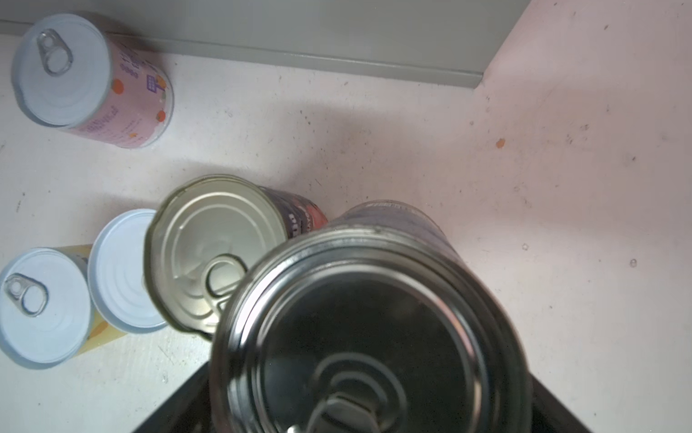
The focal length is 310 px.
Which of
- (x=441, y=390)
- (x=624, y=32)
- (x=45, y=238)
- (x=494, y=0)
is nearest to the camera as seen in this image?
(x=441, y=390)

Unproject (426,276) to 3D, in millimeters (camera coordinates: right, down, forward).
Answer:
(21, 15, 80)

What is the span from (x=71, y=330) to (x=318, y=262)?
0.736ft

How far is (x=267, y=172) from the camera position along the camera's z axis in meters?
0.258

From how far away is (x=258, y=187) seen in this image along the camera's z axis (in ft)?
0.486

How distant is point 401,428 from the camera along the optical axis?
0.283 feet

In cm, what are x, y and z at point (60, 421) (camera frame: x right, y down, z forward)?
(-24.5, 16.5, 28.3)

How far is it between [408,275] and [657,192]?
25.6 cm

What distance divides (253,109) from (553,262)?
0.266 meters

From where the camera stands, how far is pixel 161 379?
27.1 centimetres

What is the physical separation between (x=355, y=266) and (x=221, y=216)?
0.092 meters

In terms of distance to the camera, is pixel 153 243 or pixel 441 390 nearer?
pixel 441 390

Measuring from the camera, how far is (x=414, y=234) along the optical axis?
8.0 centimetres

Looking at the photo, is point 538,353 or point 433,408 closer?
point 433,408

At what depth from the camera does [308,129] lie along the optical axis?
253 mm

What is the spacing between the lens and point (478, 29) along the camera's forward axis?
0.166 m

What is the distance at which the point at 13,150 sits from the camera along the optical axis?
0.292m

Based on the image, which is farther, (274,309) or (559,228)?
(559,228)

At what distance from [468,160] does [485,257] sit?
7.3 centimetres

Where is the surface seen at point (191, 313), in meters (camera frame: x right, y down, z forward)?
(-0.074, 0.043, 0.153)

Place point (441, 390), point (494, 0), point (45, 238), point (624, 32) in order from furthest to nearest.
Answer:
point (45, 238) → point (624, 32) → point (494, 0) → point (441, 390)

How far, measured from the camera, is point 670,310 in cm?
21.5

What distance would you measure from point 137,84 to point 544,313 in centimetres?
34.6
